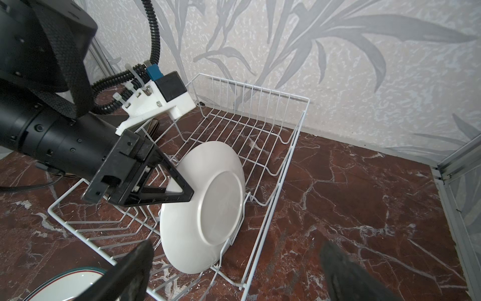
Query: Is the round white plate at column 199, row 223 left or right of the gripper, and by how much (centimeters)?
Result: The sideways correction needed to align the end effector with the round white plate at column 199, row 223 is 4.6 cm to the left.
Query: After going 8 cm forward, am I still short of the round white plate at column 199, row 223?
Result: Yes.
